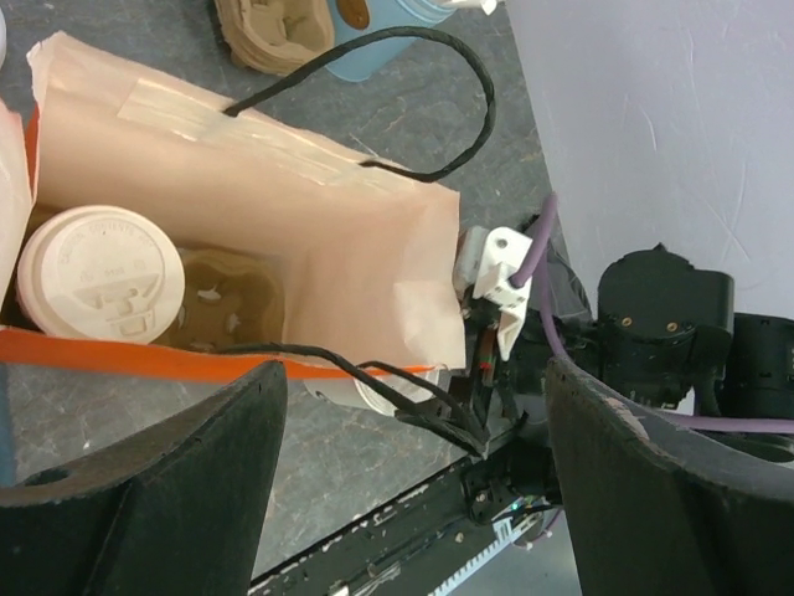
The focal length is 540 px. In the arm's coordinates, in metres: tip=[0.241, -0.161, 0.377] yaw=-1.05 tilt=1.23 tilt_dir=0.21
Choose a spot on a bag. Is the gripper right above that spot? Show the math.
Bag: at (248, 186)
Spot straight below the gripper: (112, 408)
Error right in the image ~ 0.024 m
Error up in the image ~ 0.128 m
Image right, in the arm's axes = (cos(yaw), sin(yaw)) = (cos(-1.05), sin(-1.05)) = (0.498, -0.867)
Image up, in the arm's axes = (-sin(yaw), cos(yaw)) = (0.867, 0.498)
Move = error right * image right + error up * image up = 0.024 * (0.498, -0.867) + 0.128 * (0.867, 0.498) = (0.123, 0.043) m
Target = tip + move = (0.241, -0.161) + (0.123, 0.043) = (0.364, -0.118) m
Distance to move = sqrt(0.123**2 + 0.043**2) = 0.130 m
Lined up (within 0.02 m)? 0.130 >= 0.02, so no
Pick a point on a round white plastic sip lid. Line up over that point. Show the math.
Round white plastic sip lid: at (99, 266)
Spot straight below the gripper: (112, 408)
Error right in the image ~ -0.042 m
Error up in the image ~ 0.077 m
Image right, in the arm's axes = (cos(yaw), sin(yaw)) = (cos(-1.05), sin(-1.05)) = (0.498, -0.867)
Image up, in the arm's axes = (-sin(yaw), cos(yaw)) = (0.867, 0.498)
Move = error right * image right + error up * image up = -0.042 * (0.498, -0.867) + 0.077 * (0.867, 0.498) = (0.046, 0.075) m
Target = tip + move = (0.241, -0.161) + (0.046, 0.075) = (0.287, -0.086) m
Distance to move = sqrt(0.046**2 + 0.075**2) = 0.088 m
Lined up before moving (within 0.02 m)? 0.088 >= 0.02, so no
